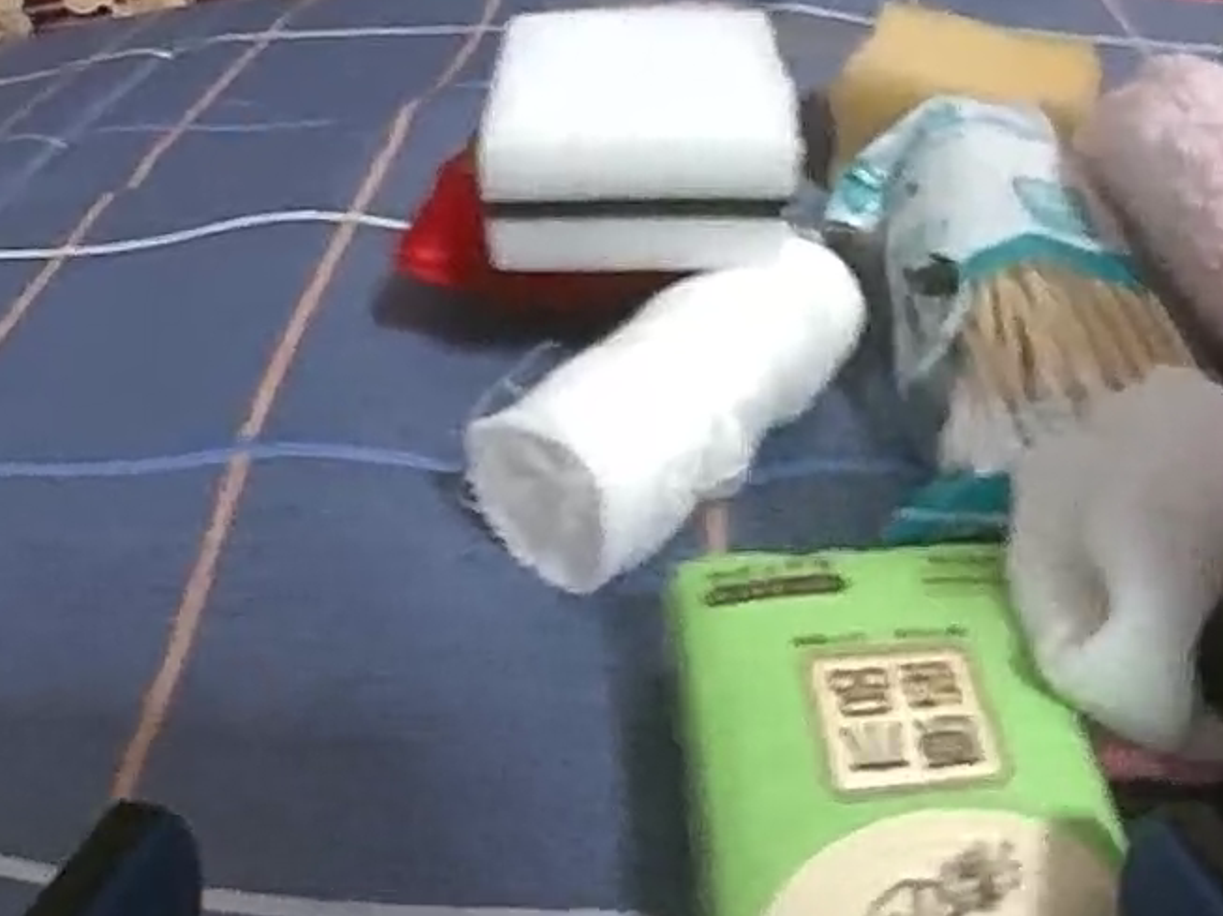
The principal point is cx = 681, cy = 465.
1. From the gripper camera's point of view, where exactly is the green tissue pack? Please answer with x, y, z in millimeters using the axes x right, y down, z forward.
(26, 35, 118)
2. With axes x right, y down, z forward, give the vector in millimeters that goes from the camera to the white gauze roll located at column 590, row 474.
(-9, -3, 164)
